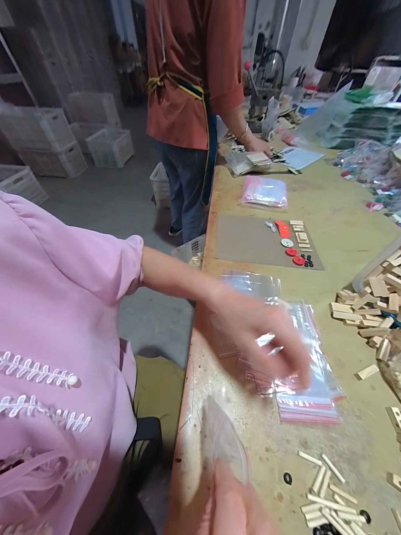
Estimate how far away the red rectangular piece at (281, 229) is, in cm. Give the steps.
Opposite edges: (279, 220), (287, 238)
True size ≈ 6.2 cm
Size in pixels = √((287 - 279)² + (238 - 220)²) = 20 px
Focal length ≈ 180 px
Depth = focal length × true size / size in pixels = 180 × 6.2 / 20 = 55.8 cm
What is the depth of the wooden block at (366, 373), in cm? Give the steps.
Opposite edges: (356, 378), (377, 366)
True size ≈ 4.2 cm
Size in pixels = √((377 - 356)² + (378 - 366)²) = 24 px
Depth = focal length × true size / size in pixels = 180 × 4.2 / 24 = 31.5 cm
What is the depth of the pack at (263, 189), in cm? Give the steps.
Opposite edges: (242, 188), (287, 195)
True size ≈ 17.9 cm
Size in pixels = √((287 - 242)² + (195 - 188)²) = 46 px
Depth = focal length × true size / size in pixels = 180 × 17.9 / 46 = 70.0 cm
